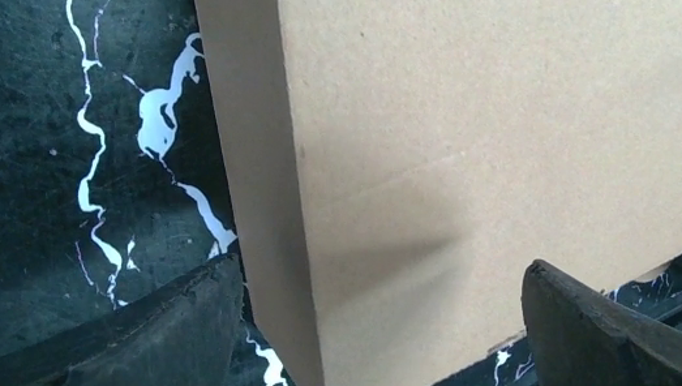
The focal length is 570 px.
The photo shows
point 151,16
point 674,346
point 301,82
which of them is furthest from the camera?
point 151,16

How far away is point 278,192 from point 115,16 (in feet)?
0.220

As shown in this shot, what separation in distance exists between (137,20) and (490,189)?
0.356 feet

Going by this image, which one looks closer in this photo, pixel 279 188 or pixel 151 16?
pixel 279 188

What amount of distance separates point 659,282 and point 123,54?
0.358 metres

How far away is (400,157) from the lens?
0.138 meters

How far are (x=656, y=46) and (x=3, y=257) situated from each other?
0.675ft

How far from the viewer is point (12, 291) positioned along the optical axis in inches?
6.69

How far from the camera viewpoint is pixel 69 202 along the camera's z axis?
0.169 metres

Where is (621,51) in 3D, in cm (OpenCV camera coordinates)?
(8.5, -4.3, 16.4)

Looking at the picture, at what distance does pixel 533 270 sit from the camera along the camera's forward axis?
135 millimetres

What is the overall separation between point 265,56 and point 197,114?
0.198 feet

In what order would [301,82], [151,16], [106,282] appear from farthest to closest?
[106,282] > [151,16] > [301,82]

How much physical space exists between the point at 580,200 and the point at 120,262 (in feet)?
0.490

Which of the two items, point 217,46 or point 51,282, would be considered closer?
point 217,46

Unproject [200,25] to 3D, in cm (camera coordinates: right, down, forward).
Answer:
(-4.0, -4.8, 16.4)

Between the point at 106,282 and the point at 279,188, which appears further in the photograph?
the point at 106,282

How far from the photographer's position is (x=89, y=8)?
0.503 feet

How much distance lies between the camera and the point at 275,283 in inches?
6.53

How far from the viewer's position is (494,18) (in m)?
0.137

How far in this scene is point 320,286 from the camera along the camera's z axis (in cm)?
14.0

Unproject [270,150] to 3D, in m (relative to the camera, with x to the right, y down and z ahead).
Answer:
(-0.017, -0.010, 0.138)

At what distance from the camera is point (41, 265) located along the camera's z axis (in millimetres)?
171
